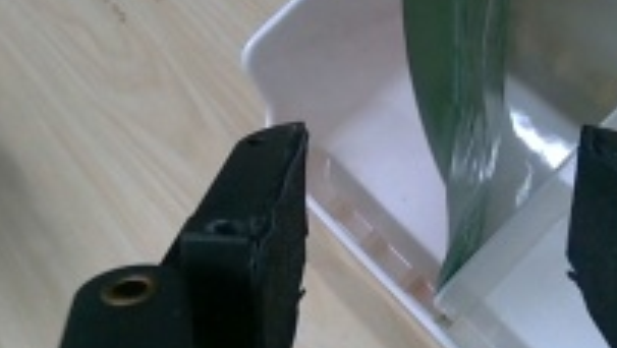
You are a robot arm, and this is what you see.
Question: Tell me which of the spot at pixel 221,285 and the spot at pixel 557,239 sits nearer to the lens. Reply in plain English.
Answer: Looks like the spot at pixel 221,285.

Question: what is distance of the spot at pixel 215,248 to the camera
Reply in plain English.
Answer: Roughly 72 mm from the viewpoint.

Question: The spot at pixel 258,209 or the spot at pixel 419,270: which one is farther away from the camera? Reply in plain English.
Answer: The farther one is the spot at pixel 419,270.

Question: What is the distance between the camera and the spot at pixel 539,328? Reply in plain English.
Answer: About 275 mm from the camera.

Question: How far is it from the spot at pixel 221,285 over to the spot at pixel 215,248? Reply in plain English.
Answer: They're about 4 mm apart.

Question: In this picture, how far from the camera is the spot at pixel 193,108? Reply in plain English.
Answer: Close to 376 mm.

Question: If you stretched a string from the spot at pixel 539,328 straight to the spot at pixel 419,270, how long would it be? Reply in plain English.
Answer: Around 57 mm, point to point.

